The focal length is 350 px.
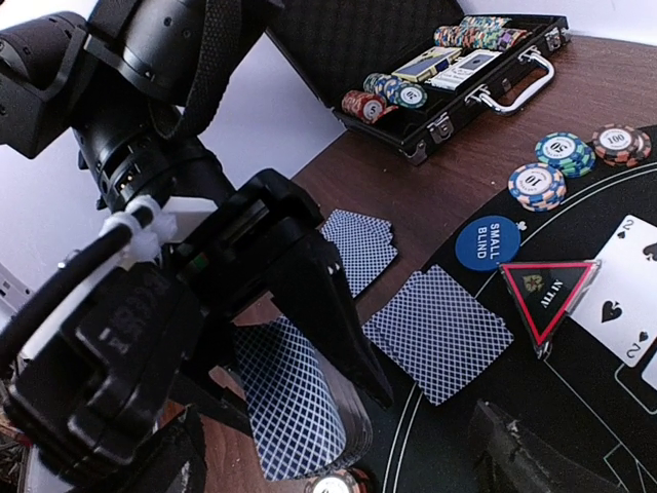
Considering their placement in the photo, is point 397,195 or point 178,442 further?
point 397,195

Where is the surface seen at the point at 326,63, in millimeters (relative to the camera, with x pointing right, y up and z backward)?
(-10, 265, -466)

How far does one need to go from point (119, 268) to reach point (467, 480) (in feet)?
0.60

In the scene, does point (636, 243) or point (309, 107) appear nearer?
point (636, 243)

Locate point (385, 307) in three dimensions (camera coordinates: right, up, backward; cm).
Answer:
(3.7, -4.6, -24.7)

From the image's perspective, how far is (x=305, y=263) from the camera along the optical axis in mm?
112

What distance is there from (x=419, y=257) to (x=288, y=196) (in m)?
0.17

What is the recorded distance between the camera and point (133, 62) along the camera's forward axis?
106mm

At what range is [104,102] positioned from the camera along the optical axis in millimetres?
128

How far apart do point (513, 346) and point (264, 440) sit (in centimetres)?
14.5

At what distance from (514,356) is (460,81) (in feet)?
0.99

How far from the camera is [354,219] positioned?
1.108 feet

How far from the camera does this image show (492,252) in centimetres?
22.2

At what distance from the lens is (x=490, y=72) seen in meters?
0.31

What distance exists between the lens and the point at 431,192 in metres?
0.30

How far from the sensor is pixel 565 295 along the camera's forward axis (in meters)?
0.17

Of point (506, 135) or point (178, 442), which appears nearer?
point (178, 442)
